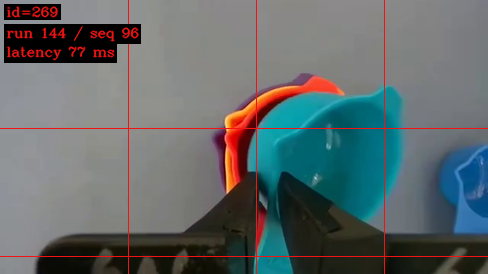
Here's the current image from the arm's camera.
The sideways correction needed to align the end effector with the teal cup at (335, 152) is 3.6 cm to the right.
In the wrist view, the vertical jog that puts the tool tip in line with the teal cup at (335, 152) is 0.6 cm up.
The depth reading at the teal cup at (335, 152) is 12.7 cm.
